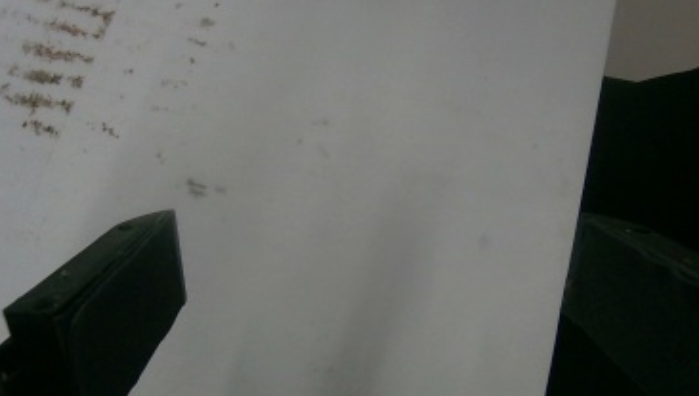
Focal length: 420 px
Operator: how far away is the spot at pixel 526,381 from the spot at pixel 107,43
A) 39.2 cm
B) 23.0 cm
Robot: B
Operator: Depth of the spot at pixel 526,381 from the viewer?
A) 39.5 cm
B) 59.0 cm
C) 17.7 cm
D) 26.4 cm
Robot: C
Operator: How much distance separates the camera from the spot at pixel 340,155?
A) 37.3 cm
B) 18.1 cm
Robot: B
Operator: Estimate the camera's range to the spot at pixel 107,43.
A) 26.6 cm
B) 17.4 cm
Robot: B
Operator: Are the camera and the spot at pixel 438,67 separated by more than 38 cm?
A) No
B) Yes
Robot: A
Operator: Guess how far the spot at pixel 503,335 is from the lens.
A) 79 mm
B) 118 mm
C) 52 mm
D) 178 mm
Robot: D
